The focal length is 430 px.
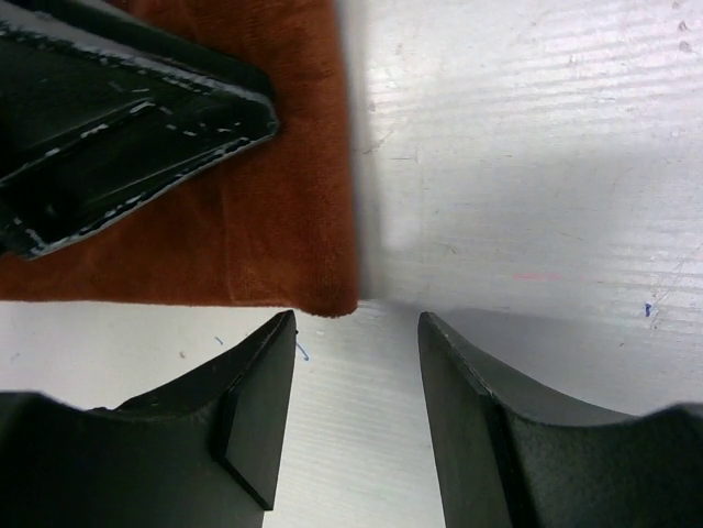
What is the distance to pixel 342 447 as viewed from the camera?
198 millimetres

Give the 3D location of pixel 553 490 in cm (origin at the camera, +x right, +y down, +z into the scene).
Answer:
(2.5, 2.8, 5.5)

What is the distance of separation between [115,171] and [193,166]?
2.3cm

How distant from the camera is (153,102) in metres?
0.122

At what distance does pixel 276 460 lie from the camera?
119 millimetres

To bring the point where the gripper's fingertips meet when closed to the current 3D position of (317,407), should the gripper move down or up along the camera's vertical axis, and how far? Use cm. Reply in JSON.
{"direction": "down", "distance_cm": 4.5}

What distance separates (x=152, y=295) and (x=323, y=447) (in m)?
0.106

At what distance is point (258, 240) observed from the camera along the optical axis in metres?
0.168

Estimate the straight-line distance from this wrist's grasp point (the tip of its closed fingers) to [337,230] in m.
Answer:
0.034

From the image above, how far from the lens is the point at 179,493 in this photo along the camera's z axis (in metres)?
0.061

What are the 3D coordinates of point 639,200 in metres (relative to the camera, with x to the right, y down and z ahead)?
(0.081, -0.020, 0.124)

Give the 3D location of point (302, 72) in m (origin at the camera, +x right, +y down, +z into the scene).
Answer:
(-0.020, -0.068, 0.147)

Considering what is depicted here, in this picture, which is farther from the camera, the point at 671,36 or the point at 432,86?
the point at 432,86

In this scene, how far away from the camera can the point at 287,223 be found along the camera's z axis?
0.161m

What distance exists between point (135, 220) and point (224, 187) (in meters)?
0.057

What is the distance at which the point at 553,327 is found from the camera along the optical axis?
14.3 centimetres

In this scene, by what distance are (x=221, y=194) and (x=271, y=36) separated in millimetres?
60

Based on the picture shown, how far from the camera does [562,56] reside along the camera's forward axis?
124 millimetres

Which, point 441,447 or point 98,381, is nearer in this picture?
point 441,447

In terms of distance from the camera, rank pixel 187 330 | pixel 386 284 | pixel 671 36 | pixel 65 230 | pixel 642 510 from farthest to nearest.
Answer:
pixel 187 330, pixel 386 284, pixel 65 230, pixel 671 36, pixel 642 510

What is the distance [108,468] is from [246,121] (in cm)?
11.2

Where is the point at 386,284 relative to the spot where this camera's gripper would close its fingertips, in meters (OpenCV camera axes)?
(0.011, -0.013, 0.018)

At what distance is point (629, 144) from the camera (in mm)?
122

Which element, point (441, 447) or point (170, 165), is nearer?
point (441, 447)

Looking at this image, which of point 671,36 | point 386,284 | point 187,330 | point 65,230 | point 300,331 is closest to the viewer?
point 671,36

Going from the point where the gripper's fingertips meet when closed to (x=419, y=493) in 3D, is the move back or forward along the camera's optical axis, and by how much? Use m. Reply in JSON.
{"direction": "forward", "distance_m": 0.035}

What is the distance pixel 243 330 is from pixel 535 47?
0.165 meters
